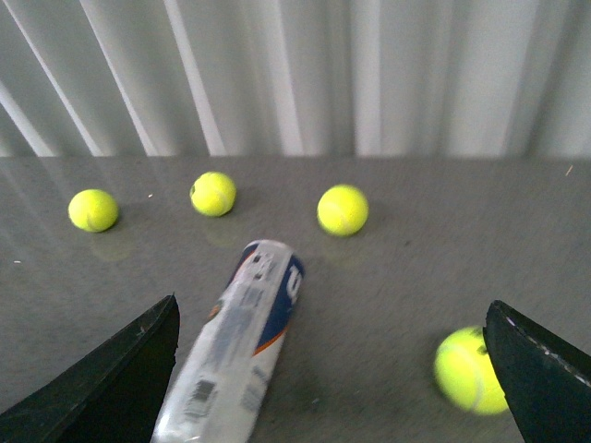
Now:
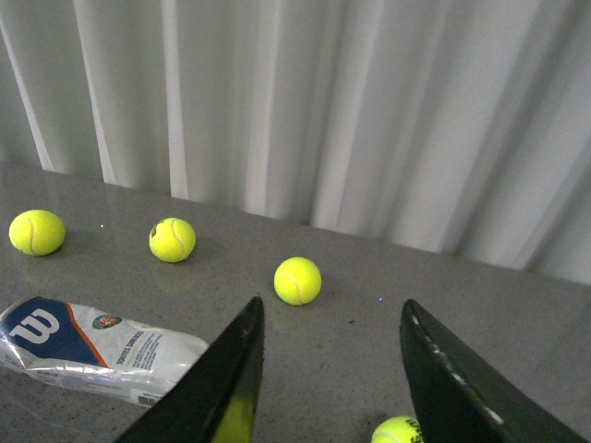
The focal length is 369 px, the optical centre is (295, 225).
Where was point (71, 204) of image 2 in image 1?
[121, 181]
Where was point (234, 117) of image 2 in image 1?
[250, 57]
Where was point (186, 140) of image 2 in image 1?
[209, 94]
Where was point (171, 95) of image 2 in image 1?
[182, 49]
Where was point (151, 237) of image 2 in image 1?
[192, 195]
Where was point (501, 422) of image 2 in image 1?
on the gripper
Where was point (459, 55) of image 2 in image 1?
out of view
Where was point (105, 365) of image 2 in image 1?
hidden
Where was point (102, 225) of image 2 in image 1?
[150, 195]
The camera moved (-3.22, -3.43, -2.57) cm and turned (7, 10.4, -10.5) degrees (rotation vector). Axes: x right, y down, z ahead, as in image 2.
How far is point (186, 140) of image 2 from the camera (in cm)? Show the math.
Same point in image 1: (209, 94)
Lens distortion: small
Corrected for the turn = (209, 94) rotated by (-7, -10.4, 10.5) degrees = (162, 118)
Disparity in x = 162 - 186 = -24 px
Pixels from centre = 162 - 295 = -133 px
Depth = (focal length * move right - pixels from centre * move ahead) / disparity = (369 * (-3.22) - (-133) * (-2.57)) / (-24) = (-1188.18 - 341.81) / (-24) = -1529.99 / (-24) = 63.7 cm
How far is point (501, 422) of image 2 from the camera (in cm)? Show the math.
Same point in image 1: it moves with the camera, so can't triangulate
Depth: about 5.9 cm
